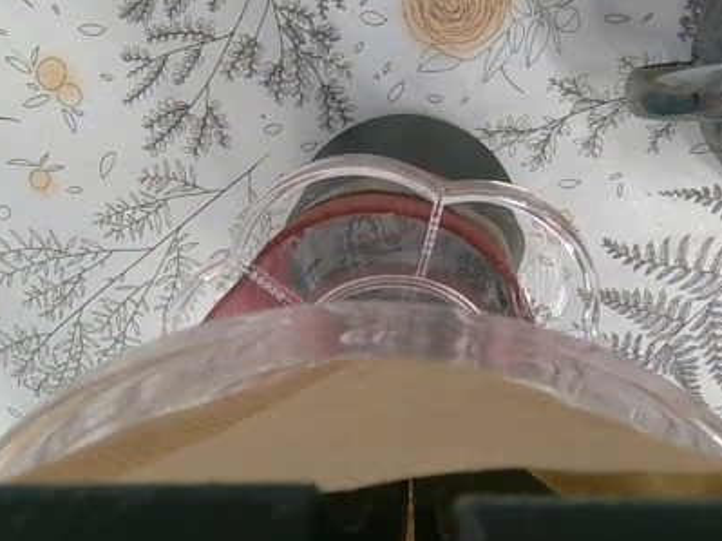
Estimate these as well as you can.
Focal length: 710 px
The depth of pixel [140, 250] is 30 cm.
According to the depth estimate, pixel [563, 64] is 26 cm from the camera.
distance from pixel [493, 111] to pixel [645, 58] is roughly 6 cm
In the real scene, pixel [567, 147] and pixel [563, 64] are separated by 3 cm, point to point.
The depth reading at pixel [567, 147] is 27 cm.
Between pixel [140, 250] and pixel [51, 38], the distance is 9 cm.
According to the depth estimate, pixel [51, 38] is 28 cm from the camera.
